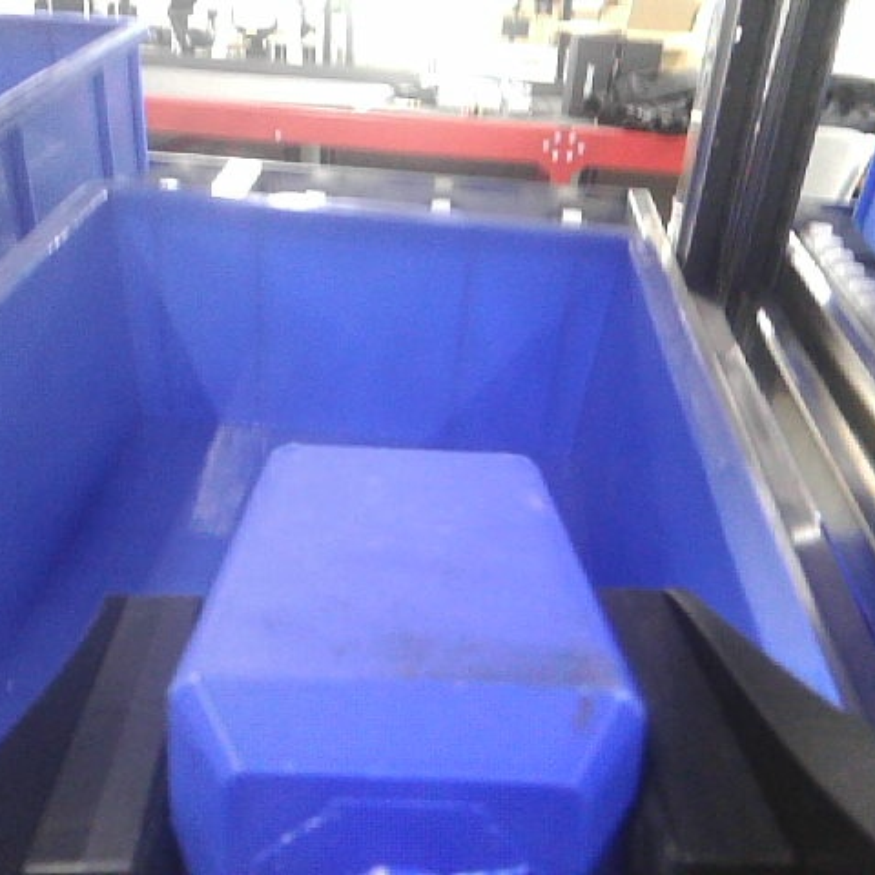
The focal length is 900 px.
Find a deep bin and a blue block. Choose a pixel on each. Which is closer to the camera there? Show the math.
Deep bin: pixel (57, 451), depth ~ 51.4 cm
Blue block: pixel (405, 697), depth ~ 7.3 cm
Depths: 7.3 < 51.4
Closer to the camera: blue block
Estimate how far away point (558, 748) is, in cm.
7.1
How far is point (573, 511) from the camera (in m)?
0.59
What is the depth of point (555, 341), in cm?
60.3
